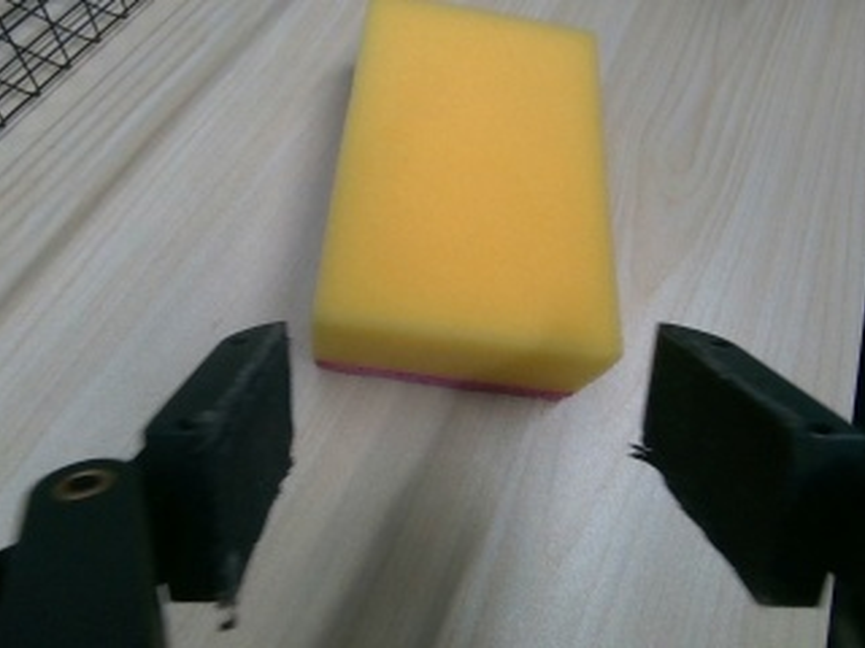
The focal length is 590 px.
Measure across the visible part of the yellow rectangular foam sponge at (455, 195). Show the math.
True span ≈ 6.8 cm
Edge pixels: (337, 180), (608, 216)
Span in the image = sqrt((608 - 337)^2 + (216 - 180)^2) = 273 px
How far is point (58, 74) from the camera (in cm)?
17.6
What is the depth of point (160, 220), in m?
0.162
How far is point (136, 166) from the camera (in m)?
0.168
